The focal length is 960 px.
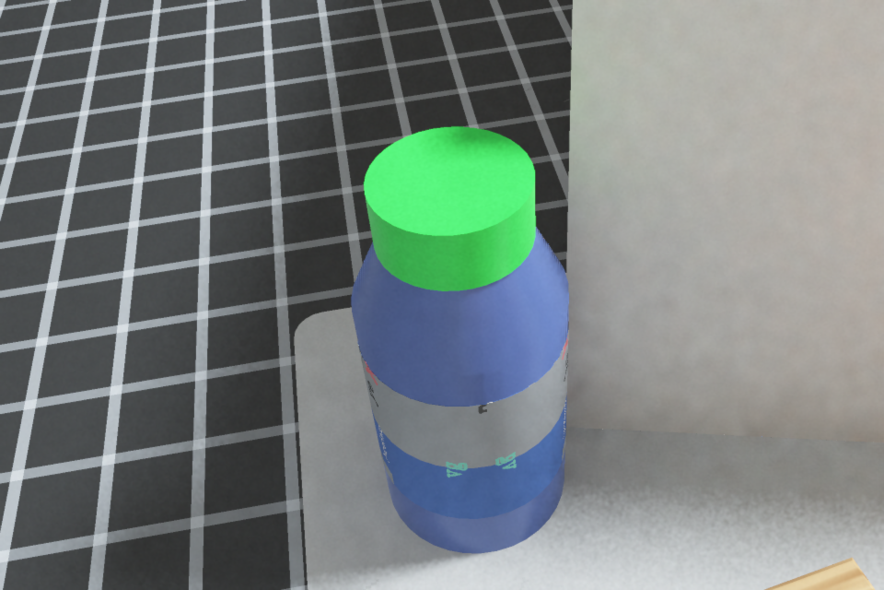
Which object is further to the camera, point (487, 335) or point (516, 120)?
point (516, 120)

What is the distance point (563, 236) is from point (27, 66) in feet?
0.774

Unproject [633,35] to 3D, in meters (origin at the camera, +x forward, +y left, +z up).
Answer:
(0.162, -0.032, 0.044)

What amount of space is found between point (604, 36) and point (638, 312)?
0.068 metres

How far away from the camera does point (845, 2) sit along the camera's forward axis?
153 millimetres

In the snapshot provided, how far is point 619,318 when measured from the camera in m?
0.211

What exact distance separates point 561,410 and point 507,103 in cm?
17.0

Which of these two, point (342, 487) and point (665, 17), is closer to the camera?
point (665, 17)

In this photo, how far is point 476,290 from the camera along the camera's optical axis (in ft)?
0.552

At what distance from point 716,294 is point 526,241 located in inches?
2.18

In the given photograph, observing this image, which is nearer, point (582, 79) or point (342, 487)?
point (582, 79)

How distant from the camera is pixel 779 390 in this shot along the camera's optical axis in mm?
222

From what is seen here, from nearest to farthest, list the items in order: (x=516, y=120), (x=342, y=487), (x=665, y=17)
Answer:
(x=665, y=17) → (x=342, y=487) → (x=516, y=120)

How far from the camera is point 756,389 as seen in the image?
0.223 metres

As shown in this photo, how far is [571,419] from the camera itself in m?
0.239

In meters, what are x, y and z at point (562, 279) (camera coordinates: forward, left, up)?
(0.185, -0.023, 0.003)

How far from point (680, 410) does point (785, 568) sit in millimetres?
42

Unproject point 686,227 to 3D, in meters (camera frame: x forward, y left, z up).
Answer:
(0.190, -0.048, 0.013)

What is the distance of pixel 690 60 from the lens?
0.164 m

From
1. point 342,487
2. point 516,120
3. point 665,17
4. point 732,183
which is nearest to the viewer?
point 665,17

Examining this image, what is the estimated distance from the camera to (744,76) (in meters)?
0.165

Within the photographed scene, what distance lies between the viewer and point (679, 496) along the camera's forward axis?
0.225 m
